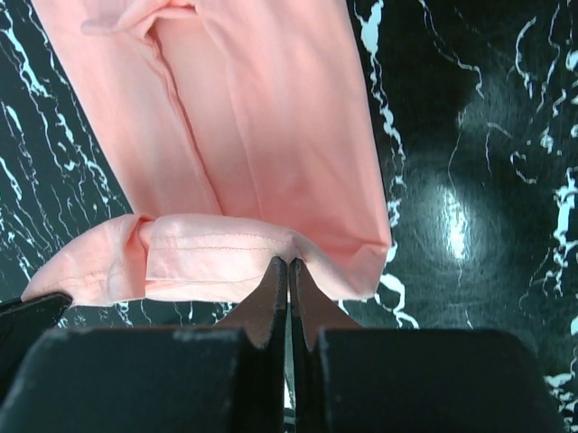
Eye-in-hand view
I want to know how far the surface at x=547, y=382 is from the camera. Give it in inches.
11 in
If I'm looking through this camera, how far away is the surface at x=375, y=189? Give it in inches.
10 in
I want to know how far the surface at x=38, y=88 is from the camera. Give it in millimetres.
335 mm
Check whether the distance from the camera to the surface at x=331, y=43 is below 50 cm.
yes
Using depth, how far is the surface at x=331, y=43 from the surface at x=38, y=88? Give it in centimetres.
29 cm
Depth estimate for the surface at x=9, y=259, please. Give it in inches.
19 in
